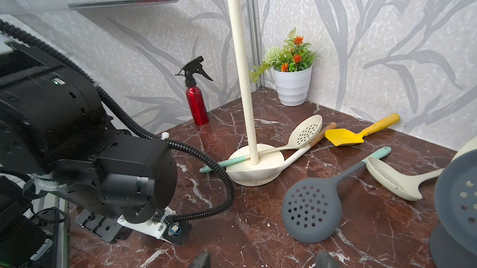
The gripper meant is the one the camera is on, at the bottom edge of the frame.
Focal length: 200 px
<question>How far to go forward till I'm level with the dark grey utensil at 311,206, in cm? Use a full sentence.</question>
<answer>For the fingertips to be even with the dark grey utensil at 311,206, the arm must advance 18.8 centimetres.</answer>
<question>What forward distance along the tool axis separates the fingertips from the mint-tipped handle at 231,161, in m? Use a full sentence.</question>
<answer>Along the gripper's pointing direction, the mint-tipped handle at 231,161 lies ahead of the fingertips by 0.345 metres.</answer>
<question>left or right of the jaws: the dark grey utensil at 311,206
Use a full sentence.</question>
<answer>From the hand's current position, the dark grey utensil at 311,206 is to the right.</answer>
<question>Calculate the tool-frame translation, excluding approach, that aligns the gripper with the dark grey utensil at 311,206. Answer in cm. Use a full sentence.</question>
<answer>It's 8.1 centimetres to the right and 13.8 centimetres down in the gripper's frame.</answer>
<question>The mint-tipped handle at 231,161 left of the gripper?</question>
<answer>Yes.</answer>
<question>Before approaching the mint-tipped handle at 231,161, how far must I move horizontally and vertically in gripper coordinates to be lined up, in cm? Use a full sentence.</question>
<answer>Move the gripper 7.4 centimetres to the left and 15.0 centimetres down.</answer>
